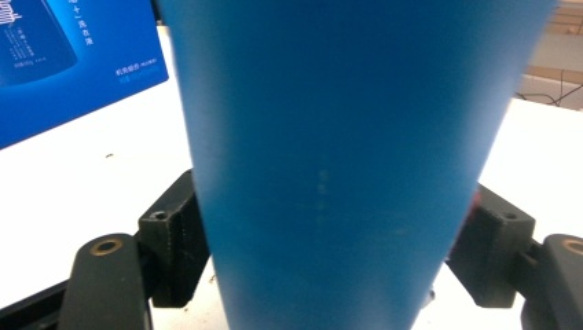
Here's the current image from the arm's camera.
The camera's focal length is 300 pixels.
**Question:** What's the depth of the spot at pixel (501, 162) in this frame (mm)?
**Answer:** 227 mm

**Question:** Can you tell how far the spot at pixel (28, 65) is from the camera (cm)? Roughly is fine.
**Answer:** 24 cm

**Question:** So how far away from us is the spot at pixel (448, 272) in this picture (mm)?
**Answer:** 156 mm

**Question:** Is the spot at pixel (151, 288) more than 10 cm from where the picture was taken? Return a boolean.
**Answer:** false

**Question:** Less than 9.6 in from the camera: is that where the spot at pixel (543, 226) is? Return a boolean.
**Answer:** true

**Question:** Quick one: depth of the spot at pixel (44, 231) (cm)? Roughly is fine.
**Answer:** 18 cm

